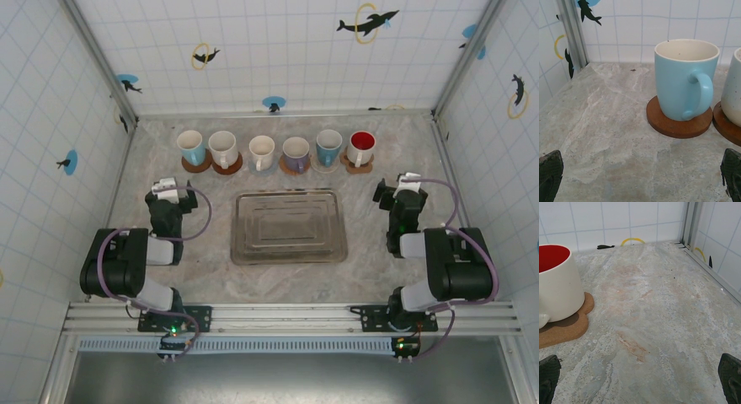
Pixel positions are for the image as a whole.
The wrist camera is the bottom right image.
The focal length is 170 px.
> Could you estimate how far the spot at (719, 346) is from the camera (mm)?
211 mm
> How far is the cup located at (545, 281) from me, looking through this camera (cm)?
18.1 cm
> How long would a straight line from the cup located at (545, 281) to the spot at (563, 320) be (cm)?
7.0 cm
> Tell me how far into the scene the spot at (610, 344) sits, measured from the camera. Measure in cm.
21.1 cm
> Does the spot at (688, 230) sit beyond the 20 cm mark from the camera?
yep
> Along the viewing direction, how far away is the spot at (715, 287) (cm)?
30.1 cm
